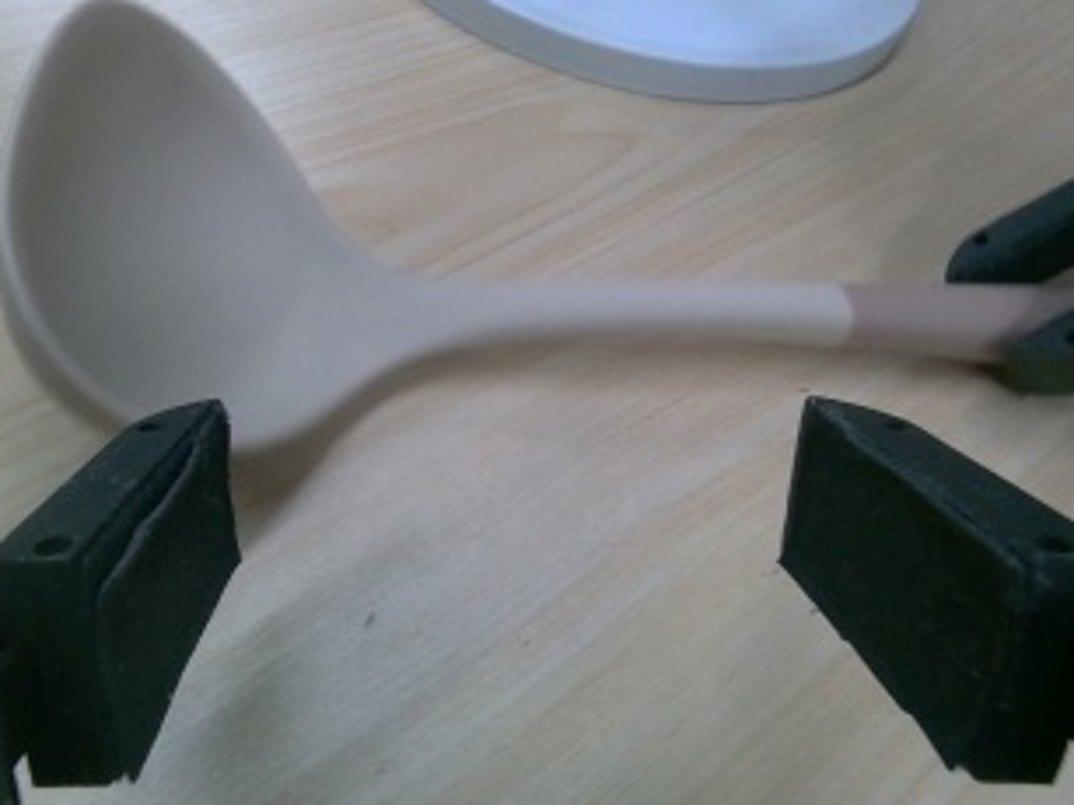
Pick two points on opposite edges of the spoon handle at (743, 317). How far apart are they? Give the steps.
True span ≈ 14.4 cm
Edges: (407, 309), (1030, 325)
Span in the image = sqrt((1030 - 407)^2 + (325 - 309)^2) = 623 px
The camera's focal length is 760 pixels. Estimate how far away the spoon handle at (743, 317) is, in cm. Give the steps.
Depth = focal length * true span / span in the image = 760 * 14.4 / 623 = 17.6 cm
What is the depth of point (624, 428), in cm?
16.6
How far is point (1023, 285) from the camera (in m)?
0.18
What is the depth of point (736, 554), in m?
0.15
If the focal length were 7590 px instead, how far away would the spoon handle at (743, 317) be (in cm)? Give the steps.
Depth = focal length * true span / span in the image = 7590 * 14.4 / 623 = 175.4 cm
